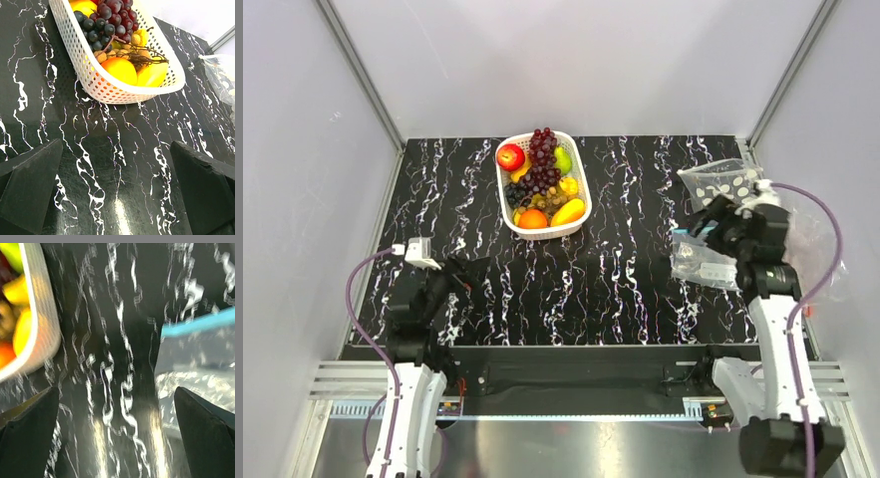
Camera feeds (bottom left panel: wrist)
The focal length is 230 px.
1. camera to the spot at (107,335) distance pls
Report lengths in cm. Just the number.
41.8
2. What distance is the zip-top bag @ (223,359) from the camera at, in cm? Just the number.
22.7
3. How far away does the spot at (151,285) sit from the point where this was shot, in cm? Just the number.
38.4
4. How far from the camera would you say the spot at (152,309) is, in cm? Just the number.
37.8
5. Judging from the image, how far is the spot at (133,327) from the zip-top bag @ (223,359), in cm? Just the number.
19.1
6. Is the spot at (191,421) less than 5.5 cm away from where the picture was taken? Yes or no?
no
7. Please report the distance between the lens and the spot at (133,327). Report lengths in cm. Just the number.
39.3
